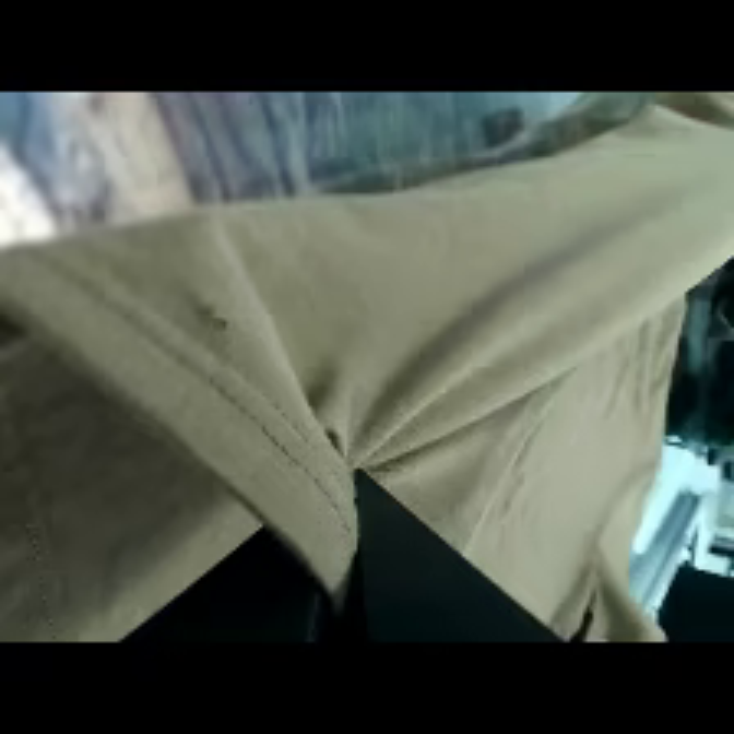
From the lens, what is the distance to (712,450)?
3.181ft

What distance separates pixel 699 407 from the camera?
0.911 metres

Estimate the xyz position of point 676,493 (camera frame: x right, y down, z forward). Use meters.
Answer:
(0.384, 0.130, 0.902)

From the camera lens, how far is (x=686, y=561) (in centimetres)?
87.4

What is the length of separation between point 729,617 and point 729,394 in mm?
257

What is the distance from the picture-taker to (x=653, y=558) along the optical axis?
2.787 ft

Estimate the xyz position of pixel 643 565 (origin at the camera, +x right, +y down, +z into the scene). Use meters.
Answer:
(0.320, 0.197, 0.832)

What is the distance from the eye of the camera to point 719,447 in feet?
3.022

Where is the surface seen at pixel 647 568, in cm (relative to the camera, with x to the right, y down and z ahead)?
(32.3, 20.1, 83.4)

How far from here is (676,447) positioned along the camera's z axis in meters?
0.873

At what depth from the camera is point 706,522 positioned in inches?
39.57

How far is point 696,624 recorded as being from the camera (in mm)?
802

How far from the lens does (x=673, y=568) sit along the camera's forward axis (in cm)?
84.8
